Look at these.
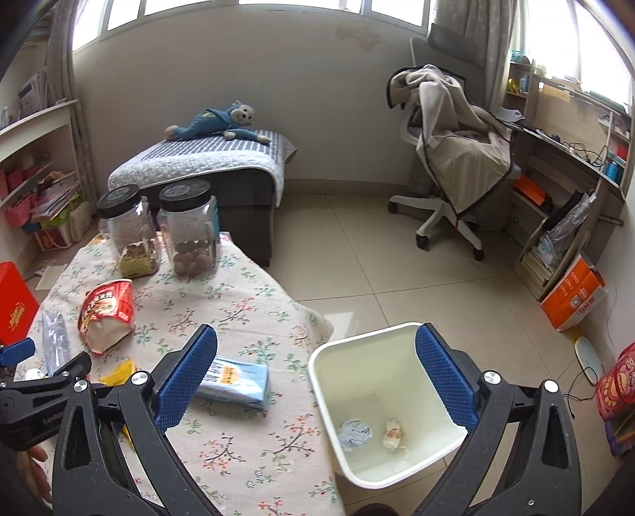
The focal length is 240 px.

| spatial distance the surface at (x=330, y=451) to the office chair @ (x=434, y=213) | 110cm. |
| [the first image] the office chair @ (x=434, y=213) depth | 106cm. |
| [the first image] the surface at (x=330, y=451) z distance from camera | 22cm. |
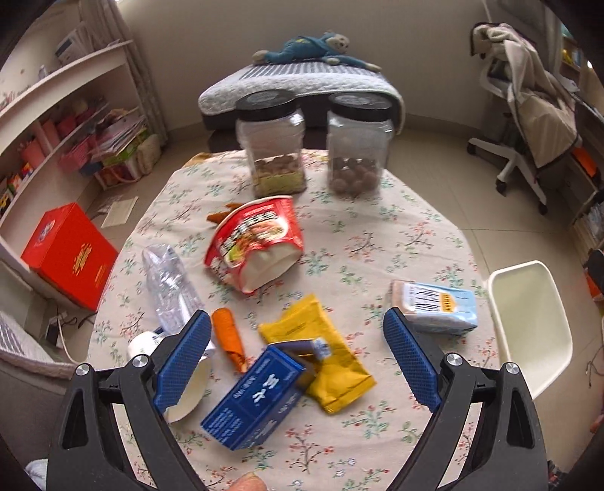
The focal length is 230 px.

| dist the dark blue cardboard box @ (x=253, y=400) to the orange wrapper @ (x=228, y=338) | 9cm. |
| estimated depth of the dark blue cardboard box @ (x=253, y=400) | 16cm. |
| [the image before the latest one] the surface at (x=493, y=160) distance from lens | 67cm. |
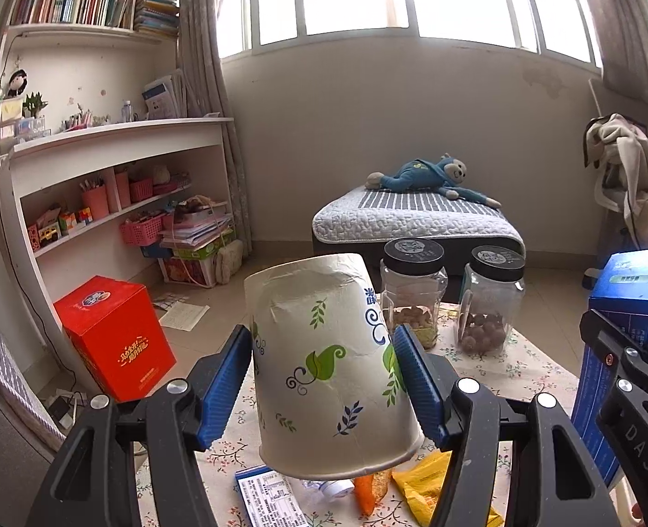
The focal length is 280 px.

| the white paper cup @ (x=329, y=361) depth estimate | 9cm. |
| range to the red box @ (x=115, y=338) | 56cm. |
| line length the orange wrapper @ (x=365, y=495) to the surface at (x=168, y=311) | 109cm. |
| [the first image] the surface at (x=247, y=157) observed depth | 60cm. |
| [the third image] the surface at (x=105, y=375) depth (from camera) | 52cm. |
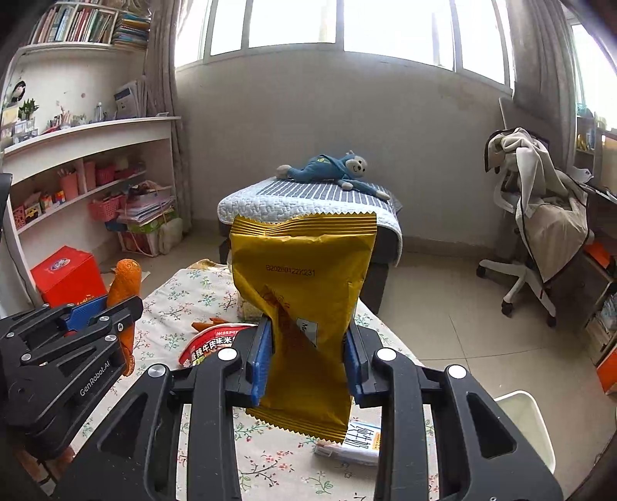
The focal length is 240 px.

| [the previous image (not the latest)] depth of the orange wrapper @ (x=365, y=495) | 22cm. |
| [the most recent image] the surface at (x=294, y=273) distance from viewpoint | 10cm. |
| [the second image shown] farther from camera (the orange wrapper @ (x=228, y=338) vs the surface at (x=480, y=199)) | The surface at (x=480, y=199). |
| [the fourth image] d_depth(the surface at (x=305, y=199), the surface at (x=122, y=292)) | 57cm. |
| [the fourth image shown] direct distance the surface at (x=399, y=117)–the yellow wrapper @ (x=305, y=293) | 118cm. |
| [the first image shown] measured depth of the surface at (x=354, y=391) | 45cm. |
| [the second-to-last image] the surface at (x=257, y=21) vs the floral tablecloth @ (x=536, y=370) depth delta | 64cm. |
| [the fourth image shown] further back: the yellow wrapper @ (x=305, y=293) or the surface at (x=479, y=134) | The surface at (x=479, y=134). |
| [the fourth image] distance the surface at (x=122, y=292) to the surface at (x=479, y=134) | 145cm. |
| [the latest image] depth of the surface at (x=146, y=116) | 96cm. |
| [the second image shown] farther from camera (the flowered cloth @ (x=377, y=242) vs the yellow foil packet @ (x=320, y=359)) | The flowered cloth. |
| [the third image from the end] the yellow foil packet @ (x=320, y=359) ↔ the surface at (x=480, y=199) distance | 94cm. |
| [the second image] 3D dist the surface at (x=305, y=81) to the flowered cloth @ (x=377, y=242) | 46cm. |
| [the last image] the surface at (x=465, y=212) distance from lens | 111cm. |
